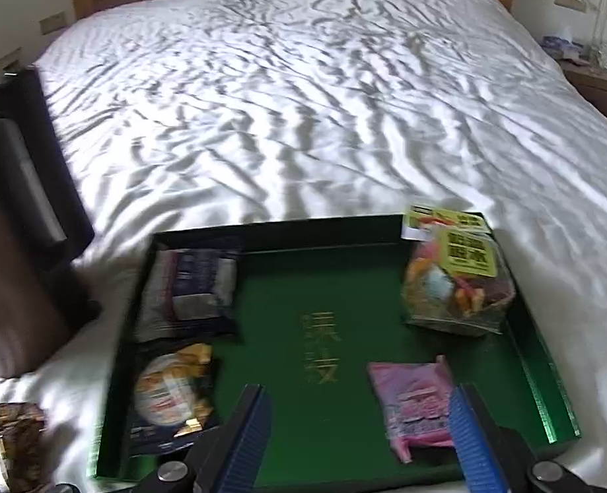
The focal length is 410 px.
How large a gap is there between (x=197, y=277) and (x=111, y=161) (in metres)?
0.300

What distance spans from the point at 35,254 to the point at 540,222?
45.7 cm

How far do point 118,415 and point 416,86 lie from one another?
0.636 meters

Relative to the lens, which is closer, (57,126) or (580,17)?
(57,126)

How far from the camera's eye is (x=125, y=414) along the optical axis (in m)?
0.247

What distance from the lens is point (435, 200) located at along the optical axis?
0.391 meters

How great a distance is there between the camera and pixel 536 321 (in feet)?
0.893

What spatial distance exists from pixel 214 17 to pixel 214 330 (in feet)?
3.703

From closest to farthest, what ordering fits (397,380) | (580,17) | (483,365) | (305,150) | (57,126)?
(397,380)
(483,365)
(305,150)
(57,126)
(580,17)

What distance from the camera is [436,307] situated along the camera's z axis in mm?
260

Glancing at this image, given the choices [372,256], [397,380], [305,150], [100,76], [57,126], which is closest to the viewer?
[397,380]

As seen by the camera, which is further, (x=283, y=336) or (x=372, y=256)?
(x=372, y=256)

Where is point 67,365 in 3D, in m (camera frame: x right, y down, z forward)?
(-0.197, 0.091, 0.284)

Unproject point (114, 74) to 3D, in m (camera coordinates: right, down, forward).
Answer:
(-0.474, -0.427, 0.865)

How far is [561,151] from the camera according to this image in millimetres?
460

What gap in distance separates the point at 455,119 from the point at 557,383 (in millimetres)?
420

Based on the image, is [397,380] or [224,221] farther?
[224,221]

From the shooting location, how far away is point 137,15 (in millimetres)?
1139

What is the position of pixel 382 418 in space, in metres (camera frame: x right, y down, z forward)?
(0.049, 0.110, 0.240)

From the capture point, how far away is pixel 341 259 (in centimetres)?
34.7

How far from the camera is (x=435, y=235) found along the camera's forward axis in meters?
0.282

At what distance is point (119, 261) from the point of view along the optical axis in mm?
368

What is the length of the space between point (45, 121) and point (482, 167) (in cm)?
43.4
